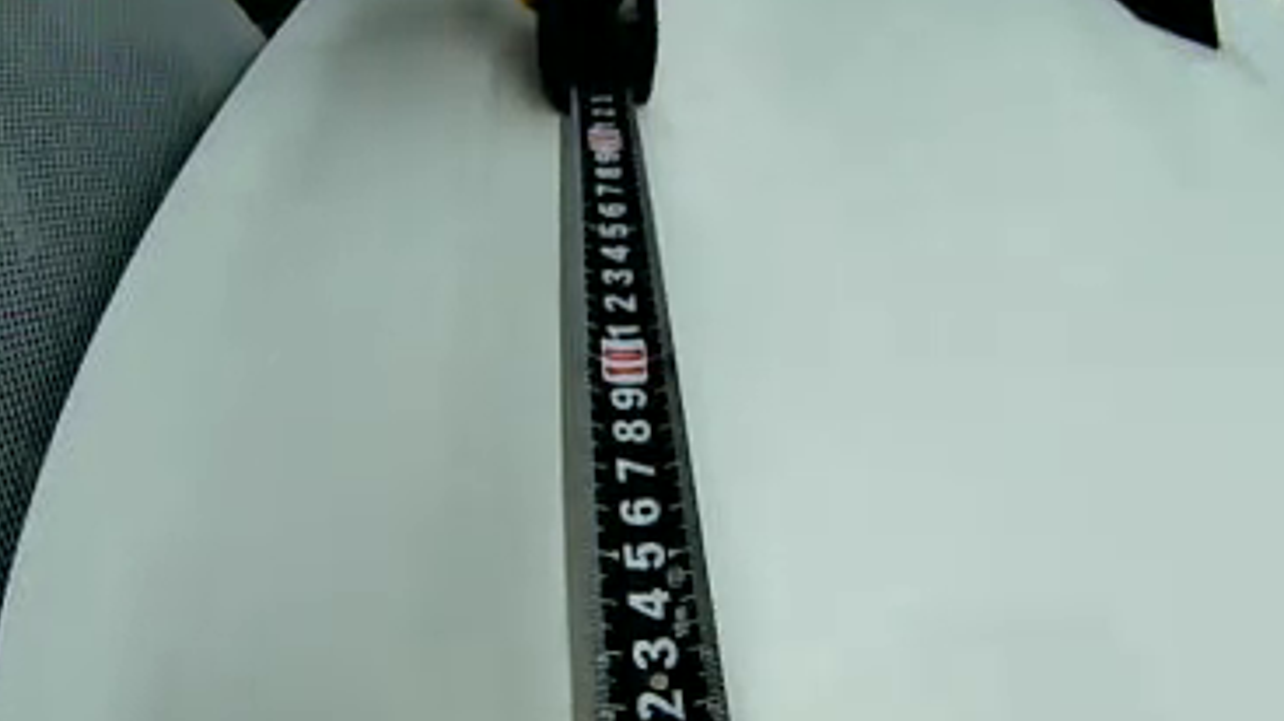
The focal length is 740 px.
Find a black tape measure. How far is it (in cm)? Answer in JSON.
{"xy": [655, 698], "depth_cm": 12.6}
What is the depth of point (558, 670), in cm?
13.9
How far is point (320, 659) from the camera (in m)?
0.14
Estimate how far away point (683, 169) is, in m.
0.24
